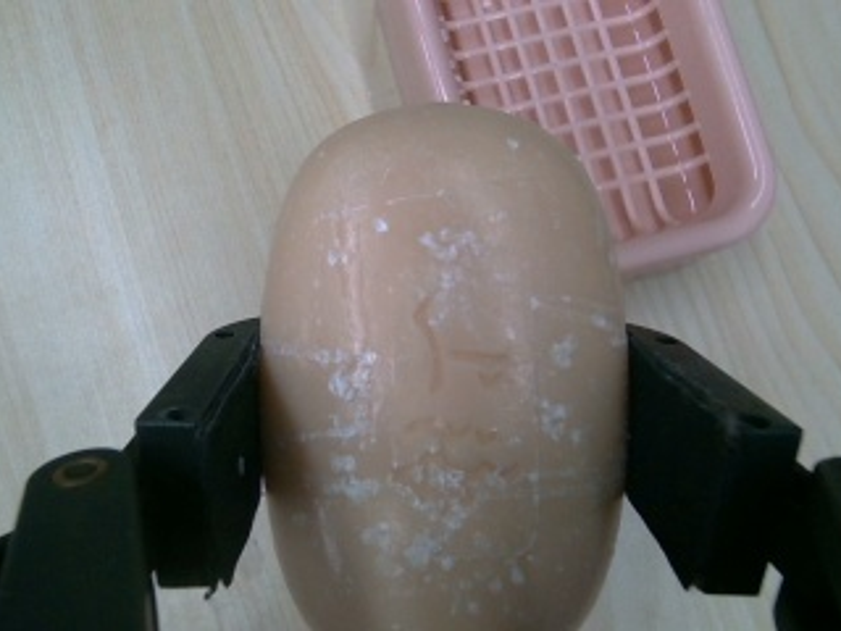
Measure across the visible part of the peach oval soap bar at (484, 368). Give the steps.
Physical size ≈ 4.9 cm
Endpoints: (264, 368), (624, 368)
Size in the image = 624 - 264 = 360 px
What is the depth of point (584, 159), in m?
0.17
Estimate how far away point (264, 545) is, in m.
0.17
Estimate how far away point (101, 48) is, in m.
0.18
